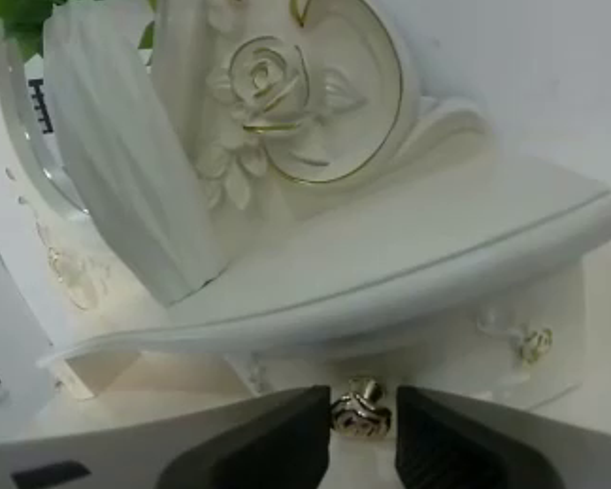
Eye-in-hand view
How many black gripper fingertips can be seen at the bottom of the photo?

There are two black gripper fingertips.

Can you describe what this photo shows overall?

A cream-white piece of ornate furniture or shelving is seen at a tilt, with a curved ledge and a raised flower design trimmed in gold. A pale, ribbed vase-like object stands on the ledge, with some green leaves at the top left corner. Dark gripper fingers reach in from the bottom, on either side of a shiny metallic knob.

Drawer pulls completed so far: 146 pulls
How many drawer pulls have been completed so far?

146 pulls

depth from camera for the carved rose scroll at 291,87
I need it in m. Return JSON.

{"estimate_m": 0.169}

What's the distance to the spot at 353,284 from the camera position in m? Return JSON.

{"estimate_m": 0.075}

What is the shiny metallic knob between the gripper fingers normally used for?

Pulling open a drawer or door

please estimate depth for the spot at 570,38
I need it in m. Return JSON.

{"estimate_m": 0.106}

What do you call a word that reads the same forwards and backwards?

A palindrome

